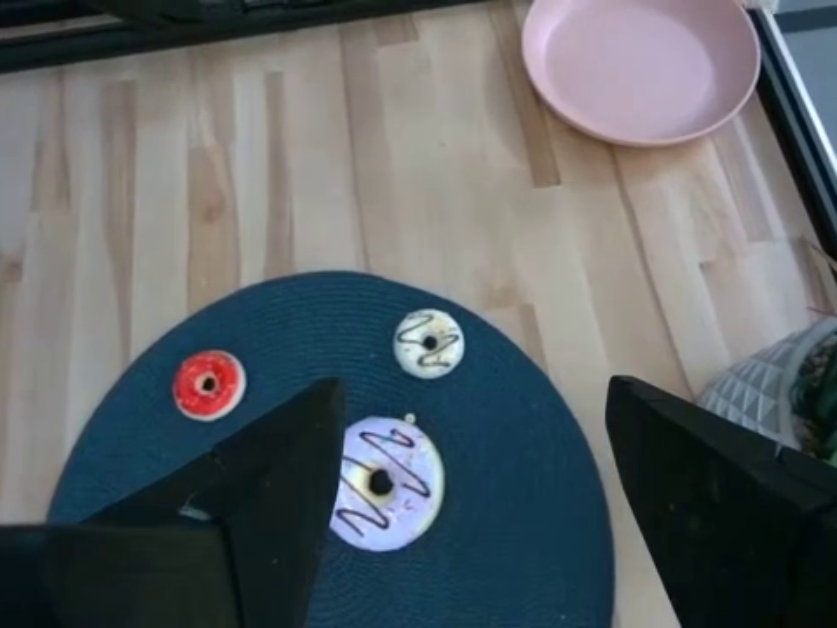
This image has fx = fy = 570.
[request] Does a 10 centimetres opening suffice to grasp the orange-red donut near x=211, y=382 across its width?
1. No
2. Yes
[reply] 2. Yes
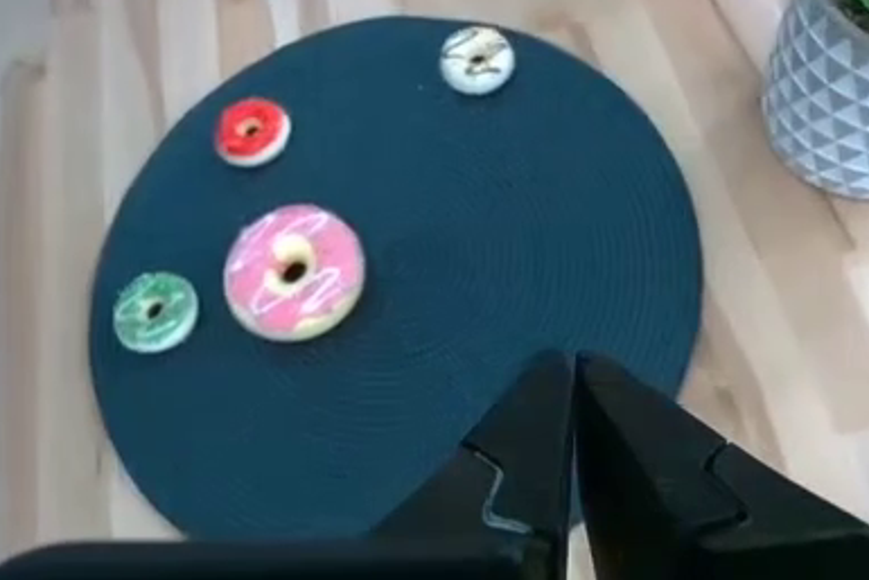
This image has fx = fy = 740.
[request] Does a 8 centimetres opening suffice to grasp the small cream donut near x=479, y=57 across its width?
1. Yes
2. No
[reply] 1. Yes
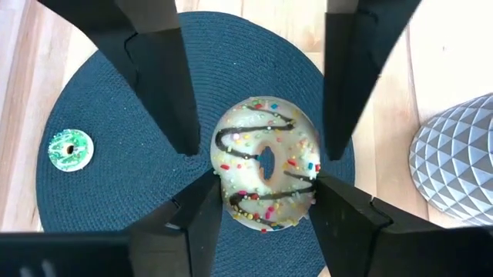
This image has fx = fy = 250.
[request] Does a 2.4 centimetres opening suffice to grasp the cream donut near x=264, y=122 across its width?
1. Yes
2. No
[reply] 2. No
